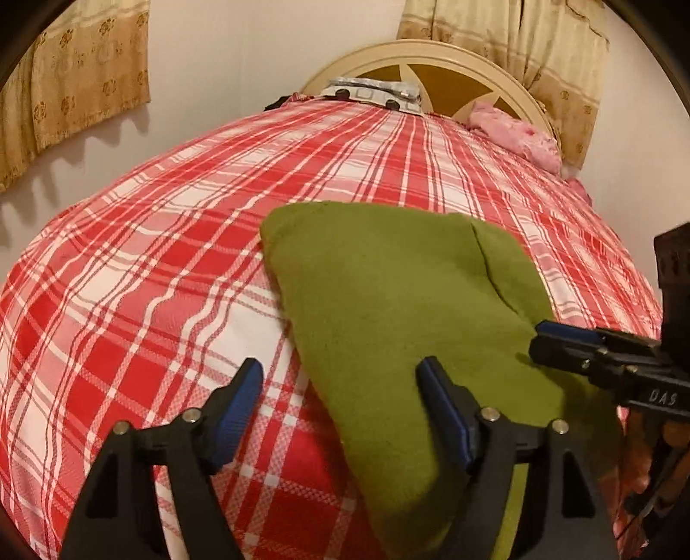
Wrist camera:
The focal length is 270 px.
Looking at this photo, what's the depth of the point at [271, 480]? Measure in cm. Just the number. 10.4
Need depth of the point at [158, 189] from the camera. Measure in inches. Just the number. 11.2
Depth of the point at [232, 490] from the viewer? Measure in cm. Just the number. 9.8
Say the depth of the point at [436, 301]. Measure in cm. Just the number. 14.0
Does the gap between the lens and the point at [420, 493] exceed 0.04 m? yep
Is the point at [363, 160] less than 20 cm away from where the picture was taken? nope
